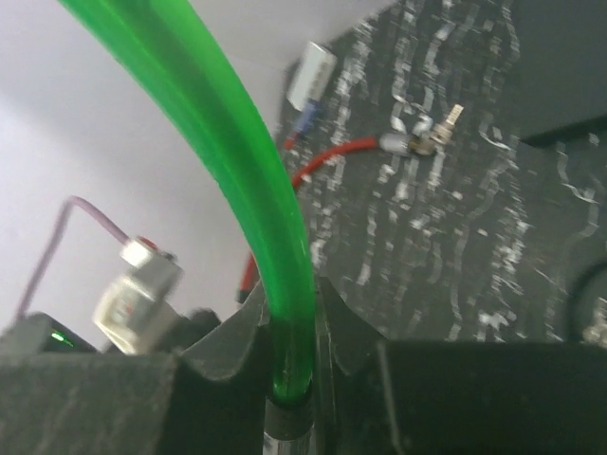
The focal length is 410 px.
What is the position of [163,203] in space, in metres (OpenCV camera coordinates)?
(-0.277, -0.048, 0.811)

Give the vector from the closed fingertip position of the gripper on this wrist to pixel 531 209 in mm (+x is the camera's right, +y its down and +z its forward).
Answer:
(183, -34, 175)

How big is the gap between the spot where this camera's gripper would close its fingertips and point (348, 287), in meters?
0.382

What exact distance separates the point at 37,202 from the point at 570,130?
78.2cm

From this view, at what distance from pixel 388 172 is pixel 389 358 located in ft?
1.547

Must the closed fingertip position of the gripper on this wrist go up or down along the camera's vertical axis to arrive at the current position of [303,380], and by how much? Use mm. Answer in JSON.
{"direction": "down", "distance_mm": 20}

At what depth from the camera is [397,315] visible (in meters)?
0.436

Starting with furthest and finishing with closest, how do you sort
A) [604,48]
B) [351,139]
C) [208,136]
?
1. [351,139]
2. [604,48]
3. [208,136]

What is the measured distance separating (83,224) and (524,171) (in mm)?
717

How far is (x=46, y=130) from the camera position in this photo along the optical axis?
2.329ft

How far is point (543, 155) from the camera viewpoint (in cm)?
32.3

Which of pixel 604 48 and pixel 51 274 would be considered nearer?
pixel 604 48

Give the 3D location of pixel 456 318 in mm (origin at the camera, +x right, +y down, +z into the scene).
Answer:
(138, 82, 369)

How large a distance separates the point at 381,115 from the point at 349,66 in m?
0.138

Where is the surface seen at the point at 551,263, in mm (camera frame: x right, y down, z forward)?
(184, 26, 303)

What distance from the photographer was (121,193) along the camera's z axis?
30.47 inches

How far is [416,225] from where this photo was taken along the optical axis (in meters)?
0.435

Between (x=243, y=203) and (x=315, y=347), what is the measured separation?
1.81 inches

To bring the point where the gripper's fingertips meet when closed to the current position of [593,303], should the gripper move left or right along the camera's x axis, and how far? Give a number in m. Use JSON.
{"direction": "right", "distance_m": 0.196}

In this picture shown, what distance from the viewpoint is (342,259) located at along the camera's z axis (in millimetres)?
546

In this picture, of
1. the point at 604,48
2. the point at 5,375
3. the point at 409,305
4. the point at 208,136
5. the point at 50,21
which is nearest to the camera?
the point at 5,375

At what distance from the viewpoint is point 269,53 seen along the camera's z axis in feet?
2.645

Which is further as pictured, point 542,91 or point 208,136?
point 542,91

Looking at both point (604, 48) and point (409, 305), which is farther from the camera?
point (409, 305)

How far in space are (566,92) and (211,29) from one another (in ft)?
2.122

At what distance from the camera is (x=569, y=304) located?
286mm

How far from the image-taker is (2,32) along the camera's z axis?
668 mm
